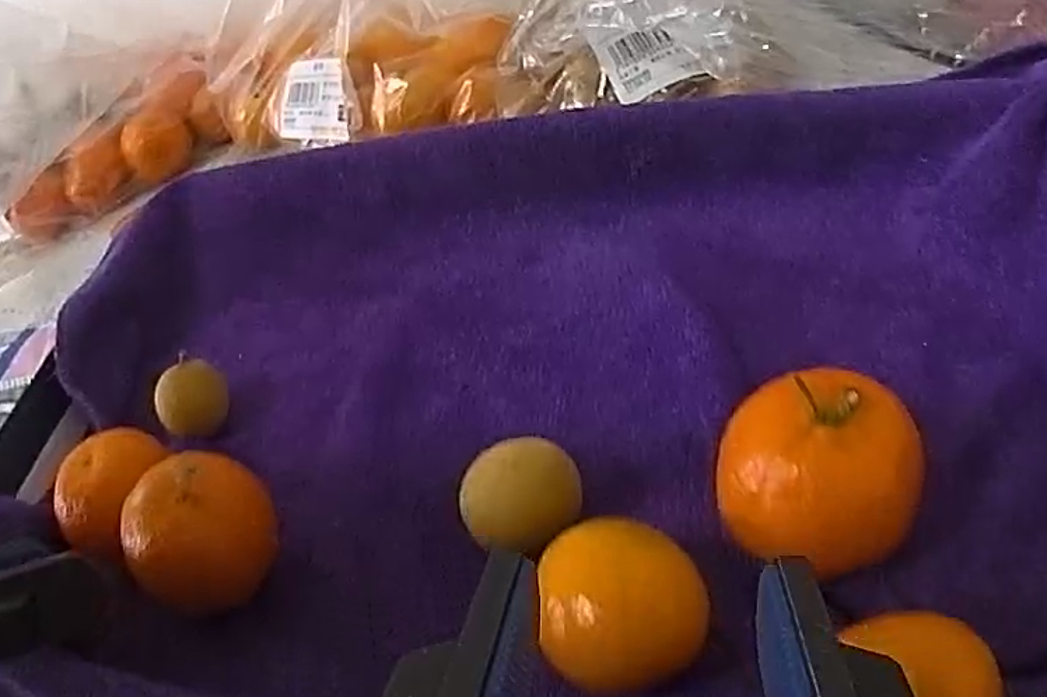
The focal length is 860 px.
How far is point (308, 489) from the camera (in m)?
0.22
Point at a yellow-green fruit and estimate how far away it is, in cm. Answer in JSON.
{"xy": [518, 491], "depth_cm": 18.2}
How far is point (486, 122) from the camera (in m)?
0.28
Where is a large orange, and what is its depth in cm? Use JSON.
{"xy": [199, 535], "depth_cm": 18.0}
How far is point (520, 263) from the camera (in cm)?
27.2
